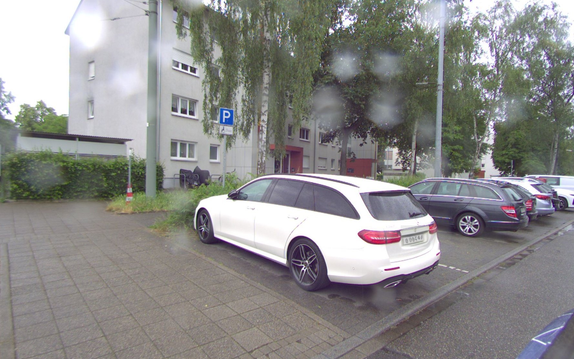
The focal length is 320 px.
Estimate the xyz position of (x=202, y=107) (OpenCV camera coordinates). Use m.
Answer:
(-3.14, -2.57, 11.91)

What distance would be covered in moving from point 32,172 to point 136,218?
537cm

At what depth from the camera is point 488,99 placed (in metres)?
26.9

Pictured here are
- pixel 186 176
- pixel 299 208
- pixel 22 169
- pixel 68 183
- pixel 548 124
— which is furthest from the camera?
pixel 548 124

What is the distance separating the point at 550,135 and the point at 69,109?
43.5m

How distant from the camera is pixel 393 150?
63230 millimetres

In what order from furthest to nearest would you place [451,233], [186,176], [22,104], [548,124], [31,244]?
[22,104] > [548,124] > [186,176] > [451,233] > [31,244]

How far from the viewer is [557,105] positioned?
2940cm

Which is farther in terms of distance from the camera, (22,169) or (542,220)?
(542,220)

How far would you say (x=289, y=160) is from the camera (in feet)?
83.7

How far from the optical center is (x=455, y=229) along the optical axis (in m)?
9.04

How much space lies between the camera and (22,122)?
2544 inches

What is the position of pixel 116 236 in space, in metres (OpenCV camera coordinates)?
(-3.44, 1.11, 6.44)

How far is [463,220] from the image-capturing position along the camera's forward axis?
8498 millimetres

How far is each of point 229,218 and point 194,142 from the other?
16.2 meters

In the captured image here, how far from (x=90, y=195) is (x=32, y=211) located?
3056 millimetres

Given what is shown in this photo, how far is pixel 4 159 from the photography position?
1067cm

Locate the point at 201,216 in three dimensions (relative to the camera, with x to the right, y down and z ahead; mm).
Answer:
(-1765, 744, 6614)

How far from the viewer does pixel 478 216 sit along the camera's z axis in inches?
325

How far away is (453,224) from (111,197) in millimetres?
10460

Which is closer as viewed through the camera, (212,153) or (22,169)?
(22,169)

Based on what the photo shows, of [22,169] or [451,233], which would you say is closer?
[451,233]

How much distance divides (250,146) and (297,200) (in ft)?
57.9
